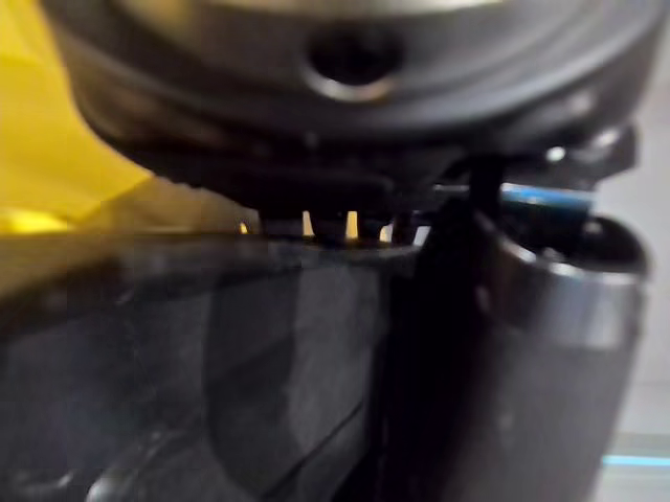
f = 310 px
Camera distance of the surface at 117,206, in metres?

About 0.072m.

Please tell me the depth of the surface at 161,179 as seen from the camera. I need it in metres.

About 0.073m.

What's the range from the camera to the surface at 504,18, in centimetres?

About 4.6cm.

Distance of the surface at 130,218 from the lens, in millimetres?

About 73mm.

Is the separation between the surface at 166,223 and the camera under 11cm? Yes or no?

Yes.

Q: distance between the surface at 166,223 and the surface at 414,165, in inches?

About 2.4in.

